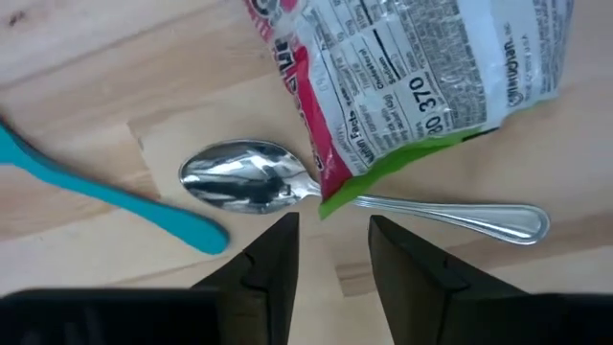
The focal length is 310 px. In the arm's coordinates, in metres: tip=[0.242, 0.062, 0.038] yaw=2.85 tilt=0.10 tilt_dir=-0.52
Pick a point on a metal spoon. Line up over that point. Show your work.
Metal spoon: pixel (250, 180)
Spot straight below the gripper: (337, 199)
Error right in the image ≈ -0.040 m
Error up in the image ≈ 0.002 m
Image right, in the arm's axes = (cos(yaw), sin(yaw)) = (cos(2.85), sin(2.85)) = (-0.958, 0.287)
Image up, in the arm's axes = (-sin(yaw), cos(yaw)) = (-0.287, -0.958)
Move = error right · image right + error up · image up = -0.040 · (-0.958, 0.287) + 0.002 · (-0.287, -0.958) = (0.038, -0.013) m
New position = tip + move = (0.242, 0.062) + (0.038, -0.013) = (0.280, 0.049) m
Length of the move = √(0.038² + (-0.013)²) = 0.040 m
Lined up to begin with (within 0.02 m)? 0.040 ≥ 0.02, so no
